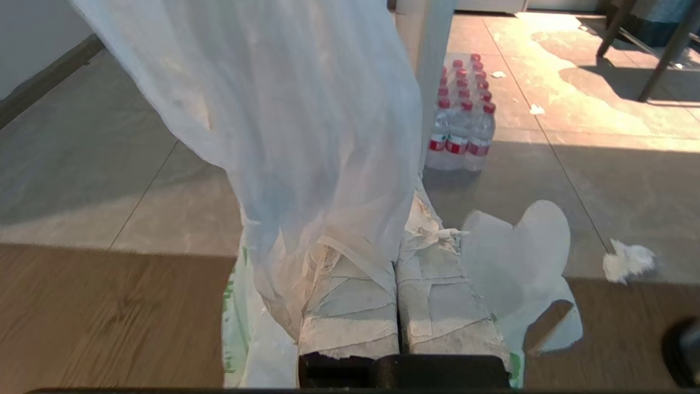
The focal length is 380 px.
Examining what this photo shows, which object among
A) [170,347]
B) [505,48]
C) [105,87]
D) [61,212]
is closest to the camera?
[170,347]

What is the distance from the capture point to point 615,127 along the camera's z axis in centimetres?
136.2

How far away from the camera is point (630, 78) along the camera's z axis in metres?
1.653

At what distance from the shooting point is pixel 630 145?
1.285 m

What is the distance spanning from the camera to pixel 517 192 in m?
1.100

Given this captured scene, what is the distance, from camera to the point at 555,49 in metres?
1.854

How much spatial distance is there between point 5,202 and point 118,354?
61.9 centimetres

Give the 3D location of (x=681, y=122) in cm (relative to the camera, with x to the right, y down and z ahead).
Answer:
(122.1, -27.4, 140.5)

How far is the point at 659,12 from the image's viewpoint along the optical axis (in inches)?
71.44

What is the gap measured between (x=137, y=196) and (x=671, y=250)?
1.399 meters

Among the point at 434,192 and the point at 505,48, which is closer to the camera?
the point at 434,192

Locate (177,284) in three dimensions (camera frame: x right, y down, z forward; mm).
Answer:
(-383, 194, 846)

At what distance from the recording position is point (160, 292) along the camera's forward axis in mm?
830

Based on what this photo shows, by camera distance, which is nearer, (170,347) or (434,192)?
(170,347)

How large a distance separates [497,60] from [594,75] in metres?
0.410

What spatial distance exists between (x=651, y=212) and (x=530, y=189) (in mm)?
321

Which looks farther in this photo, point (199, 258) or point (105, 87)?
point (105, 87)

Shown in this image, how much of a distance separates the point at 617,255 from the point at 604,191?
270 millimetres

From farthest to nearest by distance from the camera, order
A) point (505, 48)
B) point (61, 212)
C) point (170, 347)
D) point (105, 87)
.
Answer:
point (505, 48), point (105, 87), point (61, 212), point (170, 347)

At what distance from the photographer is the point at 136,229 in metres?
0.955

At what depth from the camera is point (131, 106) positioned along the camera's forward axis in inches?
53.89

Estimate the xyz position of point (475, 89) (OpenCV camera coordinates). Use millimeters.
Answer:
(363, -309, 1109)

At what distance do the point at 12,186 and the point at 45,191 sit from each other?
0.103m
